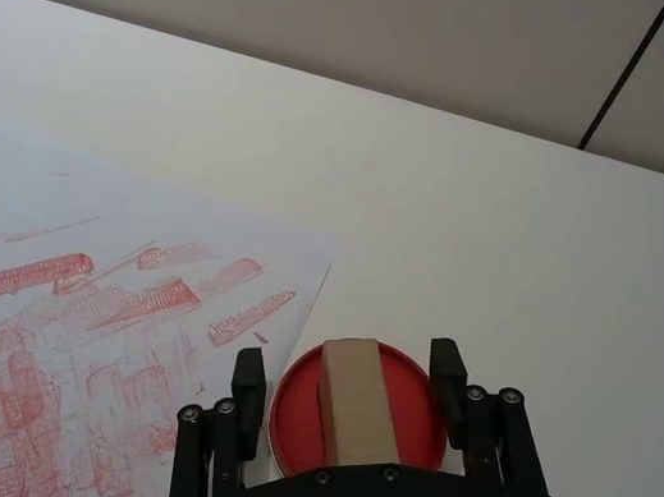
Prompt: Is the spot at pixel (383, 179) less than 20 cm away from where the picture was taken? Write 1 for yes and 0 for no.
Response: 0

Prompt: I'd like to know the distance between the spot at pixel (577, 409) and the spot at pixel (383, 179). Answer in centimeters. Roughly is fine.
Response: 15 cm

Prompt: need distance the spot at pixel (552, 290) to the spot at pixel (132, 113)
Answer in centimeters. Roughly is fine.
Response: 25 cm

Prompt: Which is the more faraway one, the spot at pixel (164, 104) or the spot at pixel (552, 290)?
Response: The spot at pixel (164, 104)

